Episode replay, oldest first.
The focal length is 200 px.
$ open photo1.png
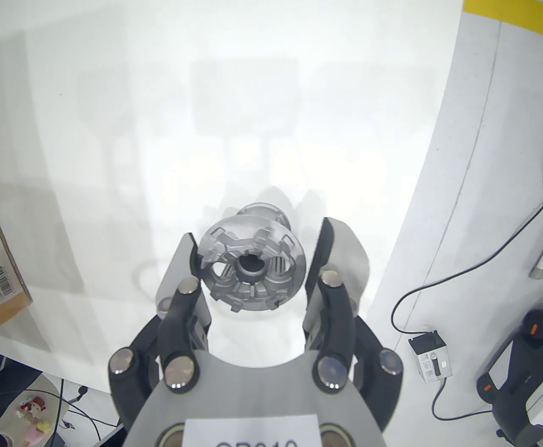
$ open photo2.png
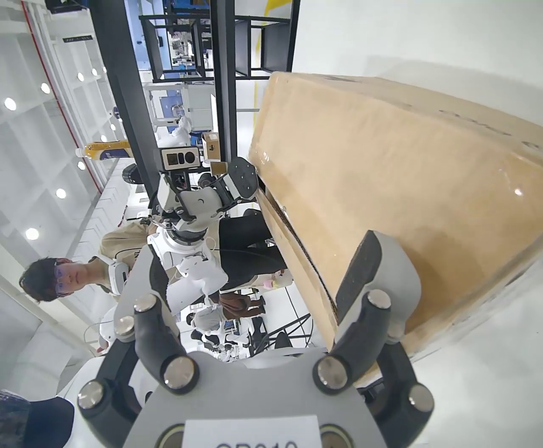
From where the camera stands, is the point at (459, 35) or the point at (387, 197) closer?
The point at (387, 197).
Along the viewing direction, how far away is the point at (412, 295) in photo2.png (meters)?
0.073 meters.
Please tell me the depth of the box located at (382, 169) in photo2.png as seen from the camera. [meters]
0.104 meters.
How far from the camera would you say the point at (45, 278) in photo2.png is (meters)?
0.788 meters.
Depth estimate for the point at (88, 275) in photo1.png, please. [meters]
0.194 meters.
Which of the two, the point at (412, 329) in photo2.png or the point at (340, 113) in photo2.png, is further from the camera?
The point at (340, 113) in photo2.png.
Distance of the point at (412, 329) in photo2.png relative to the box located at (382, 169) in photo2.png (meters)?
0.077 meters.
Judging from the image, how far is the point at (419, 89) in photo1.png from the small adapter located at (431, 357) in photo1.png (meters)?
1.104 meters.
